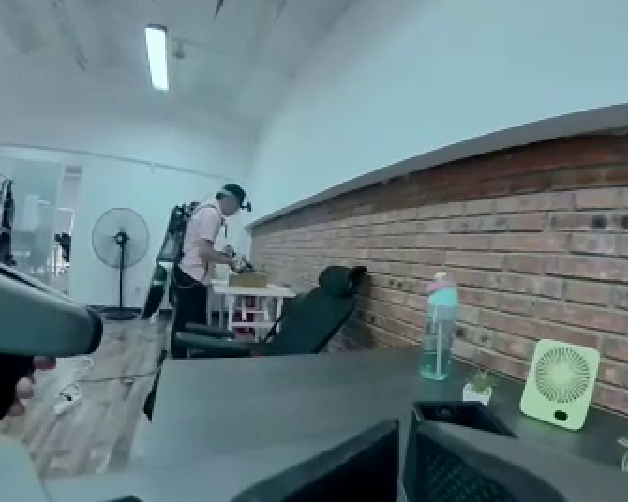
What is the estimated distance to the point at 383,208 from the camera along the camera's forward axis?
134.5cm

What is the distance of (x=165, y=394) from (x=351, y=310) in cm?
78.3

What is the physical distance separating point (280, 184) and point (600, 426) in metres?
2.799

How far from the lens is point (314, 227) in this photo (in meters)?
2.192

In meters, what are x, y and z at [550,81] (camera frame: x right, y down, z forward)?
(0.533, -0.453, 0.490)

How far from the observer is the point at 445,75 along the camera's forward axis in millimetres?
861

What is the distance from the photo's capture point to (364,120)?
1.366 meters

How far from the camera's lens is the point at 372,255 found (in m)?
1.380

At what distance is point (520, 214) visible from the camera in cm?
66.4

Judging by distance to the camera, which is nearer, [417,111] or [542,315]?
[542,315]

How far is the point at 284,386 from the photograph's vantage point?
58.8 cm

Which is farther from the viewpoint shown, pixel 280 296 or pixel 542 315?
pixel 280 296

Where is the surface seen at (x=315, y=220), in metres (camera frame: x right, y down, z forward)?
(0.011, -0.231, 2.186)

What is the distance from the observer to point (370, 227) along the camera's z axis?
1434 mm

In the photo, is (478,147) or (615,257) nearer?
(615,257)

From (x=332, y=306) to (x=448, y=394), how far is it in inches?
31.22

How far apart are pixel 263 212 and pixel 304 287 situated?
1.408 m

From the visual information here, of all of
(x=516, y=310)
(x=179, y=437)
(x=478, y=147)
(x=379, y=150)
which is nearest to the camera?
(x=179, y=437)

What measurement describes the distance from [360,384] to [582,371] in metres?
0.481

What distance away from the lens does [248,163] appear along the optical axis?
15.603 ft

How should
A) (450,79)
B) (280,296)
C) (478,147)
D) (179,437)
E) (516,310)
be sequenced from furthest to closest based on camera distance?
1. (280,296)
2. (450,79)
3. (478,147)
4. (516,310)
5. (179,437)

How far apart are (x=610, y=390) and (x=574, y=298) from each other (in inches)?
9.64

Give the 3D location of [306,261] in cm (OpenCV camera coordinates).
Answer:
(-5.9, 7.8, 224.9)
